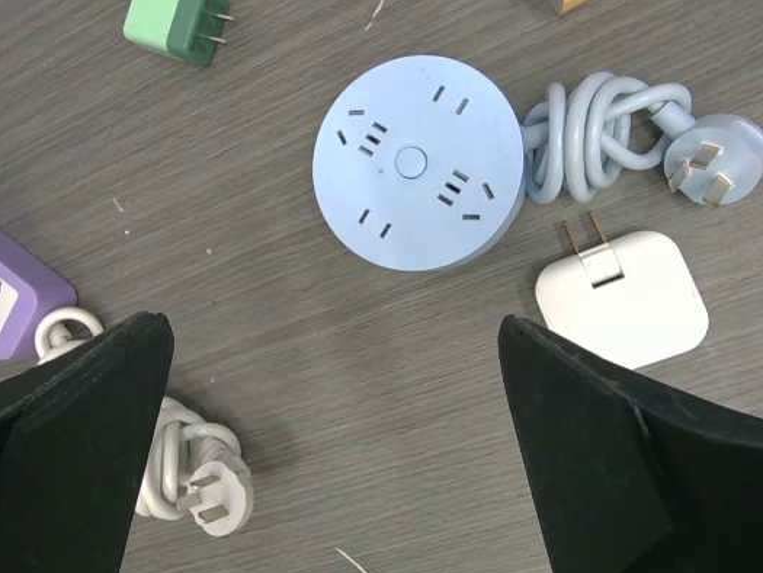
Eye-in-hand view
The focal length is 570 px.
Q1. If the arm swaps the places of the white charger @ (622,298) and the green plug @ (176,15), which way does the green plug @ (176,15) travel in the image, right or left?
A1. right

Q2. In a sideways sweep starting at the far left edge of the camera view, does the gripper line up with the green plug @ (176,15) before or after its current spot?
A2. before

Q3. Is it true that the white charger @ (622,298) is anywhere but the left half of the image?
A3. yes

